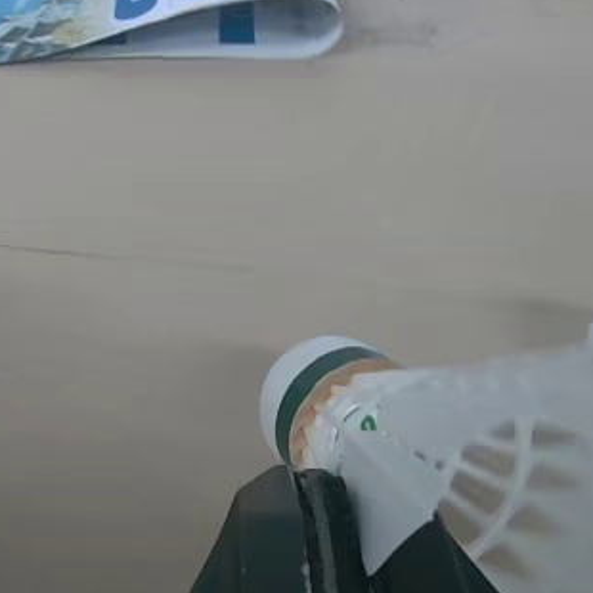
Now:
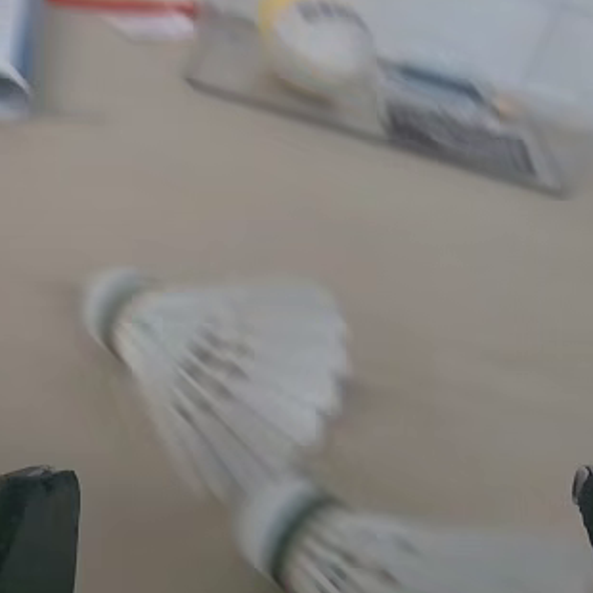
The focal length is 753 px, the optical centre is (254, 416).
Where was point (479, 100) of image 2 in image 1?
out of view
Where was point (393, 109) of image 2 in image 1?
out of view
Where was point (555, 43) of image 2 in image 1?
out of view
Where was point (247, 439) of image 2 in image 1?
out of view
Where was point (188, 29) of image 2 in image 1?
out of view
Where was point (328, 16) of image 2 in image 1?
out of view
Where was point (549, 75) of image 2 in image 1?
out of view
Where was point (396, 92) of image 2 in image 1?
out of view
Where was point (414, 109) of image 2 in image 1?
out of view
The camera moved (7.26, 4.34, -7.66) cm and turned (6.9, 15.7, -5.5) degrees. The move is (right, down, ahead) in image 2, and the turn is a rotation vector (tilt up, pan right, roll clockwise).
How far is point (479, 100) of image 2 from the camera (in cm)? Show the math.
Same point in image 1: out of view, so can't triangulate
Depth: about 54.4 cm
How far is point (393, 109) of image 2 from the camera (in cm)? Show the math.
Same point in image 1: out of view, so can't triangulate
Depth: about 47.2 cm
